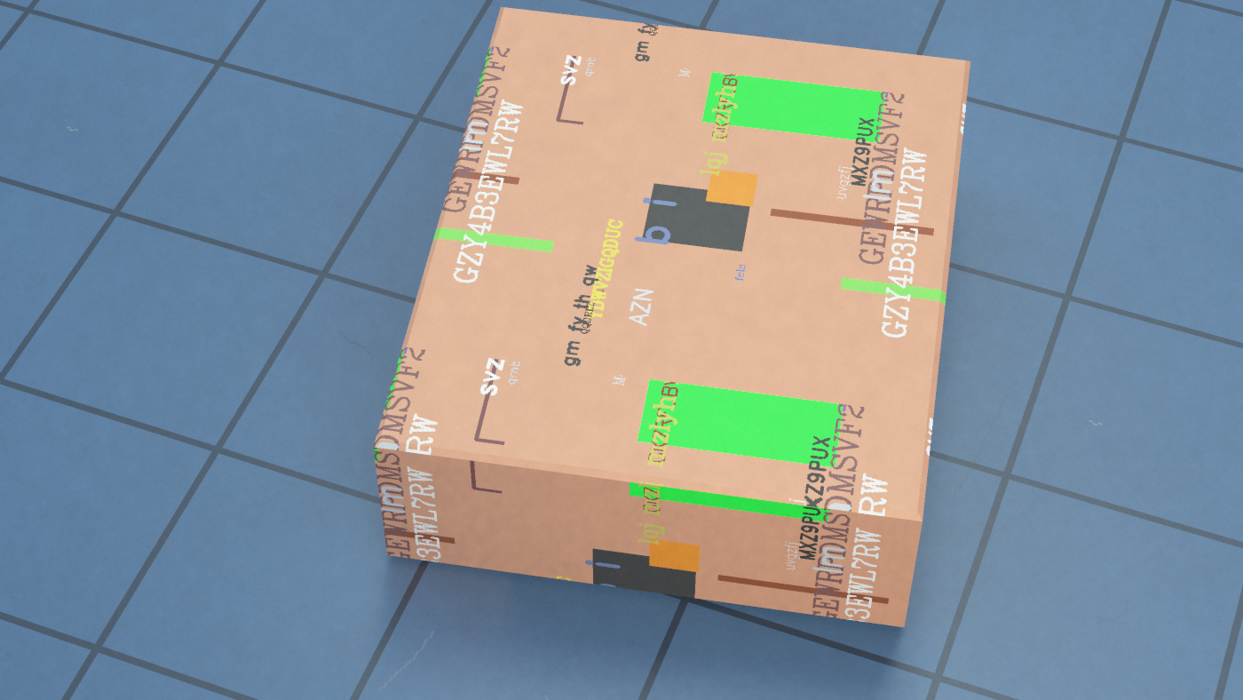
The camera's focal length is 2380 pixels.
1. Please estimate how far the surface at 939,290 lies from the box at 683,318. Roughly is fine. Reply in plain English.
Just about 4 cm.
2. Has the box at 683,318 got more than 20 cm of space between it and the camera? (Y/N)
Y
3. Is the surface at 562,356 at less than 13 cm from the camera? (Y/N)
N
